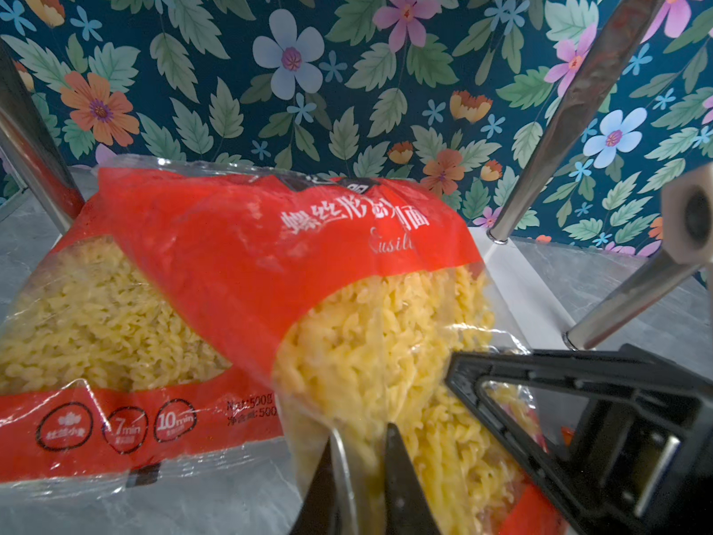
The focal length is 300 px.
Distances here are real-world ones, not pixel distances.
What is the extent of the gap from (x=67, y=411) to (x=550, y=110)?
0.586 metres

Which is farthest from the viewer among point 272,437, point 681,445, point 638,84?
point 638,84

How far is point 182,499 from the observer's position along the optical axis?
220 millimetres

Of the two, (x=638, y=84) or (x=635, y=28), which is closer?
(x=635, y=28)

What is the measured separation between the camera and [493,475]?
11.6 centimetres

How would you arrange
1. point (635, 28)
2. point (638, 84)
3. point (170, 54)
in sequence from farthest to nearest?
point (638, 84)
point (170, 54)
point (635, 28)

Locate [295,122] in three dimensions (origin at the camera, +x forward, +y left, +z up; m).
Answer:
(0.434, 0.088, 0.194)

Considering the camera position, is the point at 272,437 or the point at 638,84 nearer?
the point at 272,437

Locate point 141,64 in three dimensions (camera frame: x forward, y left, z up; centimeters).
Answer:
(38.3, 26.6, 23.6)

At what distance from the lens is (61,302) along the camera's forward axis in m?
0.181

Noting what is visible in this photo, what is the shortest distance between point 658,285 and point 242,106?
493 mm

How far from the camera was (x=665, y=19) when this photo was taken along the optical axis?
362mm

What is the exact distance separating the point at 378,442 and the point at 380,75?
1.398 feet

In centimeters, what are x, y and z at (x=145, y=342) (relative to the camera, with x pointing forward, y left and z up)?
(18.7, 12.9, -4.3)

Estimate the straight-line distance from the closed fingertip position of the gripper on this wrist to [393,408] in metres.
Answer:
0.017

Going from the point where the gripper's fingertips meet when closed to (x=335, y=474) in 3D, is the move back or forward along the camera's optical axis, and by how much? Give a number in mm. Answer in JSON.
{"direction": "back", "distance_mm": 25}

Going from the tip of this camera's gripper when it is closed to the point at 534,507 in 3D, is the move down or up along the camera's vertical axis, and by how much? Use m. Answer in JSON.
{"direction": "down", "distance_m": 0.037}

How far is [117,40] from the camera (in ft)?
1.202

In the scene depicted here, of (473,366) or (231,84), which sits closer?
(473,366)

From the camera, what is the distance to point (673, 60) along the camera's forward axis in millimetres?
392

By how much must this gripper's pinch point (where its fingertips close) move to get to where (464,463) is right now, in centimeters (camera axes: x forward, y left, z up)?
(2.2, -4.0, -2.0)

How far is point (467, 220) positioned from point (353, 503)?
54.7cm

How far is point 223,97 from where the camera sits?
410mm

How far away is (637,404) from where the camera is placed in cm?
9.4

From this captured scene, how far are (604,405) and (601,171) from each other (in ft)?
1.805

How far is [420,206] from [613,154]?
0.525m

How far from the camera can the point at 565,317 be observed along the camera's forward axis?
1.079ft
